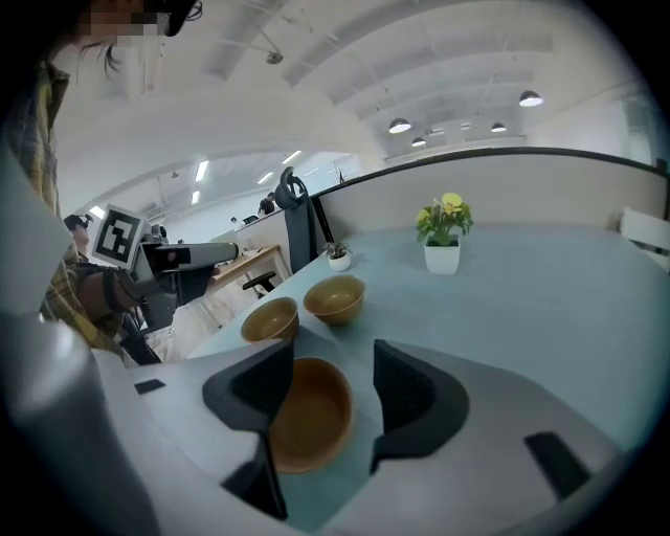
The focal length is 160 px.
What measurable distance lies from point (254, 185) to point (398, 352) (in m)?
5.542

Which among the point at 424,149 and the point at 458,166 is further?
the point at 424,149

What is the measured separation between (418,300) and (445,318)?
59mm

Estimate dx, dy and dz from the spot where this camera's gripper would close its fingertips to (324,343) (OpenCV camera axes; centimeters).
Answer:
(-1.2, 7.5, 13.2)

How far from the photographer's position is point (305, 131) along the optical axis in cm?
279.4

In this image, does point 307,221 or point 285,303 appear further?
point 307,221

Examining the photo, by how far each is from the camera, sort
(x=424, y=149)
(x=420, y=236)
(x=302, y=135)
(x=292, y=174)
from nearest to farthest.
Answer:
1. (x=420, y=236)
2. (x=292, y=174)
3. (x=302, y=135)
4. (x=424, y=149)

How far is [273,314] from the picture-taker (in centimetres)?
31.2

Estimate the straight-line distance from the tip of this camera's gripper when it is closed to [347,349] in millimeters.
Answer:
135

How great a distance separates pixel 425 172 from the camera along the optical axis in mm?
479

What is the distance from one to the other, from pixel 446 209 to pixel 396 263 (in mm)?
189

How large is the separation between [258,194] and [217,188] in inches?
55.20

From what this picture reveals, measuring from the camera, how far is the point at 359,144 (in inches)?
160.41

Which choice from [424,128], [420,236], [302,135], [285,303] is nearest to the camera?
[420,236]

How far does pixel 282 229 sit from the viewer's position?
112.8cm

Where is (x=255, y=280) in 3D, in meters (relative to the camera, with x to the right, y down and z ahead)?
(-0.547, 0.107, 1.014)

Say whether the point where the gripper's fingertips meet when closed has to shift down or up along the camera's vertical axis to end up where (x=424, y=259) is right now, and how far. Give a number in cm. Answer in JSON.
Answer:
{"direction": "up", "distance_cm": 6.7}

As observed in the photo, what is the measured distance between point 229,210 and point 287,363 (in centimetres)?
561.1

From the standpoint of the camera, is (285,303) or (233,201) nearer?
(285,303)

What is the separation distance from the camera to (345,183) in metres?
0.694

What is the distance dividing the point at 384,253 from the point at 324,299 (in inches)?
9.87

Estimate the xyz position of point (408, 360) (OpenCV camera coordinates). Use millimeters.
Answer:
(33, 44, 61)

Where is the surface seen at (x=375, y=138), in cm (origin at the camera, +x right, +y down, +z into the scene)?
(129.6, -410.9, 426.2)

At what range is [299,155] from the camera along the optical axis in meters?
4.229

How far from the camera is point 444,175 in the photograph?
446mm

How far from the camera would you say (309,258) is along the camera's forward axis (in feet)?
2.108

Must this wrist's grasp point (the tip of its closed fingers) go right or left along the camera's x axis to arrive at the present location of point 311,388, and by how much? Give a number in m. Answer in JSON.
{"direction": "left", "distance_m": 0.023}
